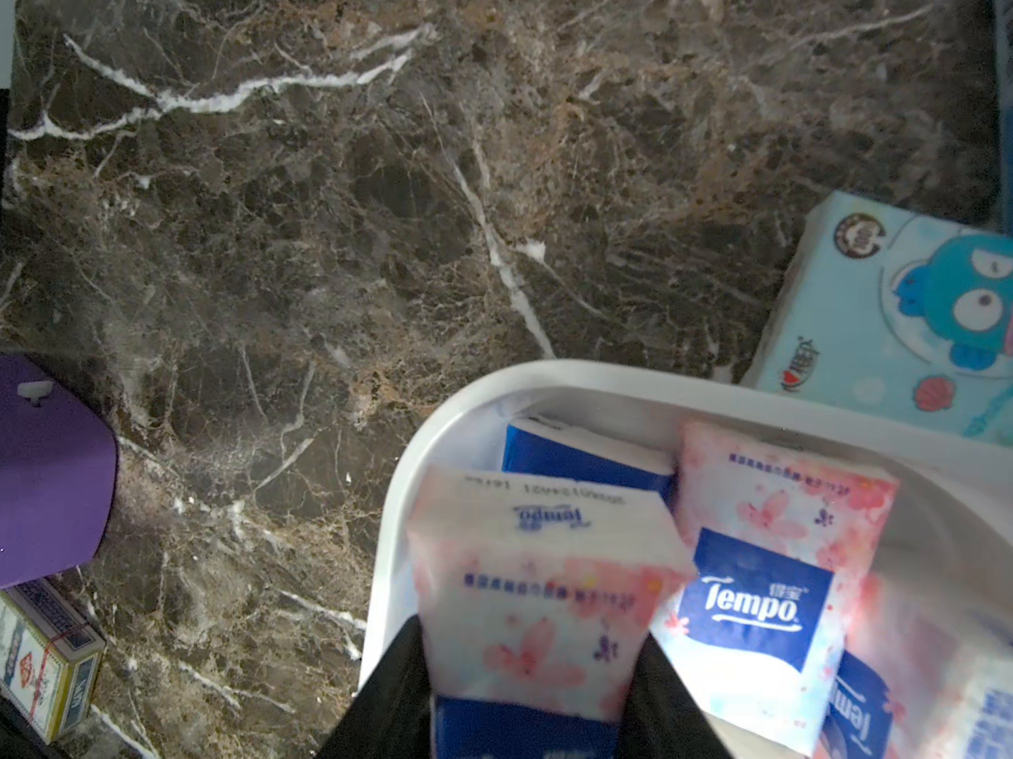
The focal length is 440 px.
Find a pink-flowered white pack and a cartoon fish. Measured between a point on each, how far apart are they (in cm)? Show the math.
Pink-flowered white pack: pixel (551, 565), depth: about 7.1 cm
Cartoon fish: pixel (1008, 298), depth: about 10.3 cm
Difference across the image: about 11.9 cm
Depth difference = 10.3 - 7.1 = 3.2 cm
Total distance = sqrt(difference across the image^2 + depth difference^2) = sqrt(11.9^2 + 3.2^2) = 12.3 cm
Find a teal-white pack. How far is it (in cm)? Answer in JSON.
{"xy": [938, 325], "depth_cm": 10.6}
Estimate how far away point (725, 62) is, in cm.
14.3
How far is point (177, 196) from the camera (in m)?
0.23
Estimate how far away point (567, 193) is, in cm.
16.2
